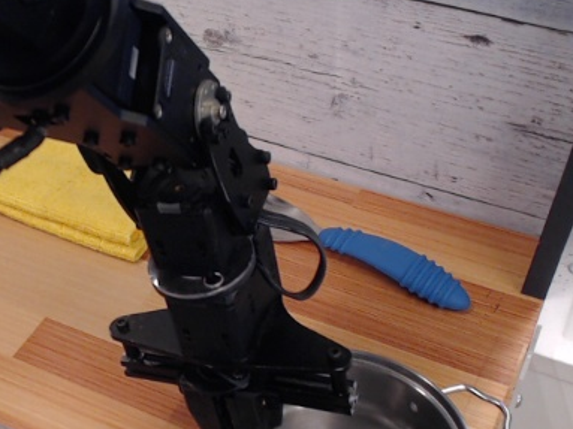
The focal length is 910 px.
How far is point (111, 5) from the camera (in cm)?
21.0
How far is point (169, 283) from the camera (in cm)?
32.9
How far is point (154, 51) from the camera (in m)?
0.254
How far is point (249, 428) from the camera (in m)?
0.377
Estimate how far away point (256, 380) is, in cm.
36.4
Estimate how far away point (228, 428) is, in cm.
39.9
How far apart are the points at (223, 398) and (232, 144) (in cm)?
13.6
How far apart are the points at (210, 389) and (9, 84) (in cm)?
19.1
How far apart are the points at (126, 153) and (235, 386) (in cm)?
12.8
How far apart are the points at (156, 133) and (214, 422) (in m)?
0.165
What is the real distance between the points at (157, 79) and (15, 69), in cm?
5.4
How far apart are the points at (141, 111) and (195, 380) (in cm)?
15.4
